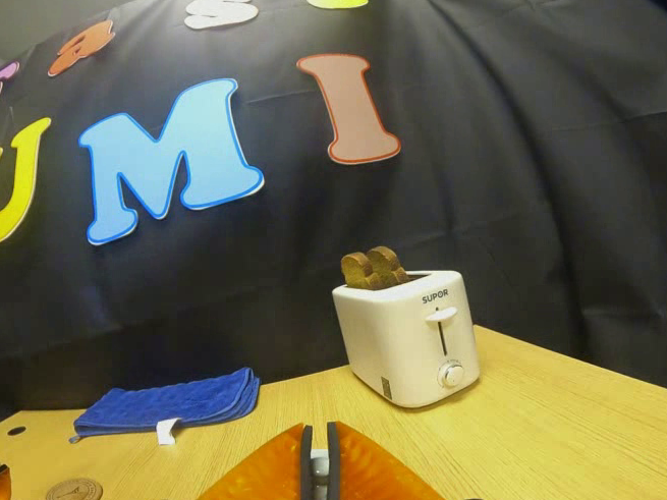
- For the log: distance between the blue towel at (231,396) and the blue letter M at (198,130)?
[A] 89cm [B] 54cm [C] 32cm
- [B] 54cm
